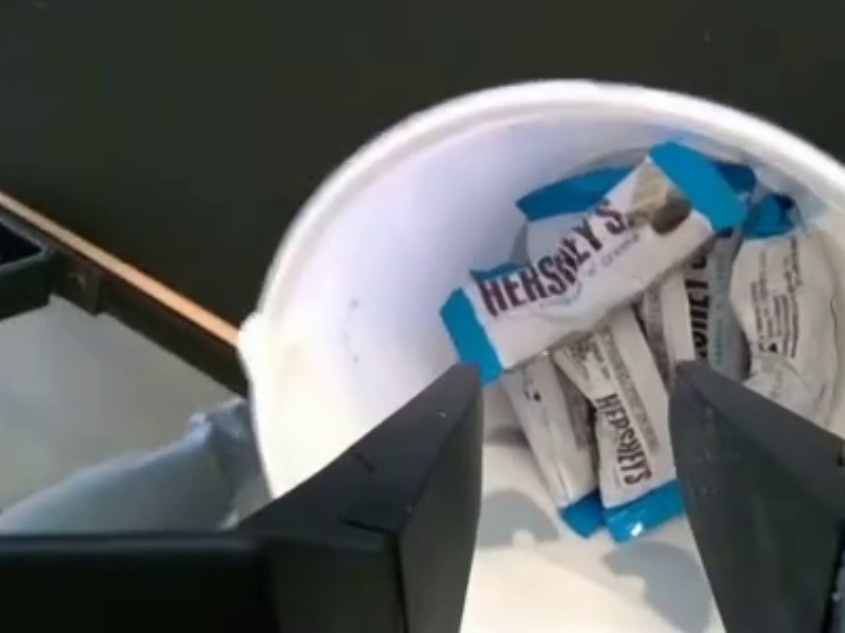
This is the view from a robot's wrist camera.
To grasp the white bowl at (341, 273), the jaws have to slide left.
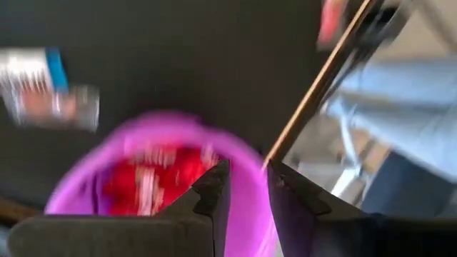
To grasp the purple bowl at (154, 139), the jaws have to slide left.
